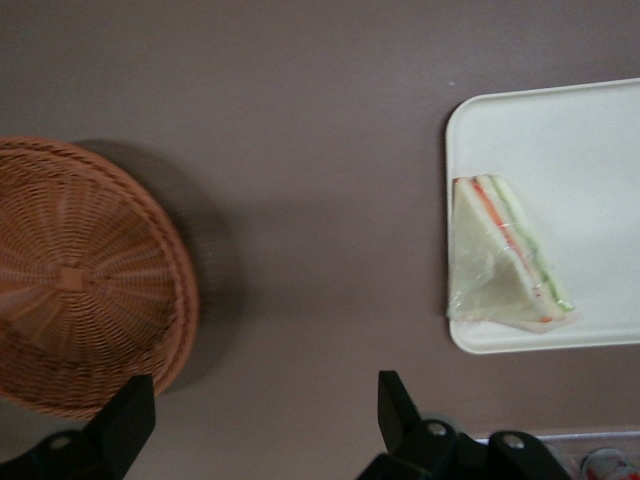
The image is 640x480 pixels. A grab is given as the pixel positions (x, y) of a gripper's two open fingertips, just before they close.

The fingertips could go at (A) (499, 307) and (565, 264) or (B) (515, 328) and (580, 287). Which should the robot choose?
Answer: B

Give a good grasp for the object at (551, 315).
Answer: [[553, 273], [553, 328]]

